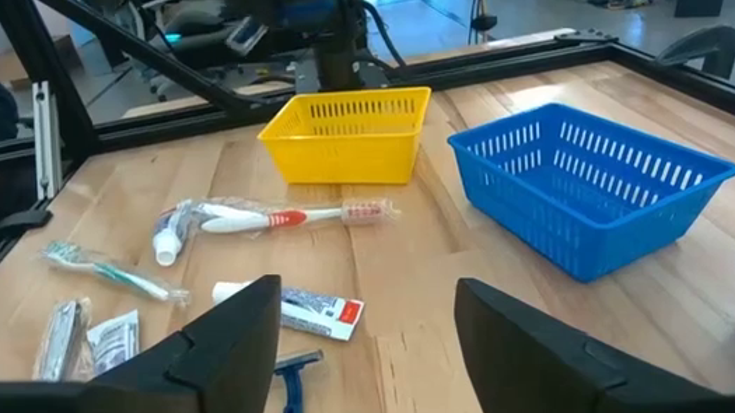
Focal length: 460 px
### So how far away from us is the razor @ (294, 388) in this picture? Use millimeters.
250 millimeters.

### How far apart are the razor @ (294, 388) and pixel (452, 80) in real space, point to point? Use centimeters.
48.8 centimeters.

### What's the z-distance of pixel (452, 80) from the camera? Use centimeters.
62.5 centimeters.

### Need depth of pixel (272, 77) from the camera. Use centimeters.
76.9 centimeters.

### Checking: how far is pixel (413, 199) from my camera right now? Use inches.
16.1 inches.

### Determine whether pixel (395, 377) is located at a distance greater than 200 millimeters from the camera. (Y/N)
Y.

